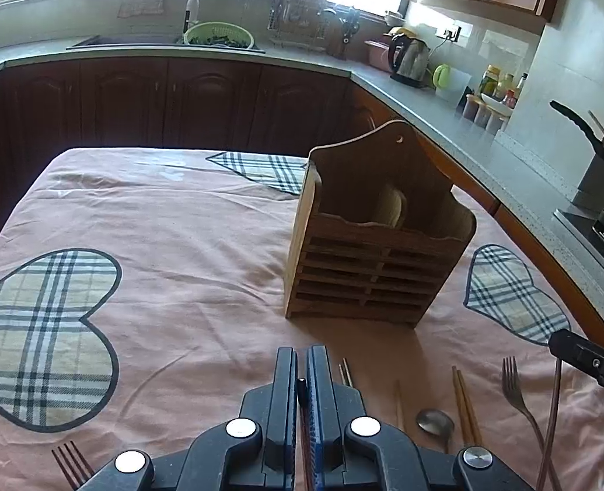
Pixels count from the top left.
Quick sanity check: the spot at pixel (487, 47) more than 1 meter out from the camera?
Yes

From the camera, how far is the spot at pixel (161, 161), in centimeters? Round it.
About 60 centimeters

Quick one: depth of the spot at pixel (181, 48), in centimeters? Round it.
About 127 centimeters

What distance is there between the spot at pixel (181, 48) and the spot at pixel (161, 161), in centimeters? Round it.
About 97 centimeters

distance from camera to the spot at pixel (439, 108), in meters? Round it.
About 1.30 meters

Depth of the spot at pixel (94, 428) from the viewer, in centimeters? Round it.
About 23 centimeters

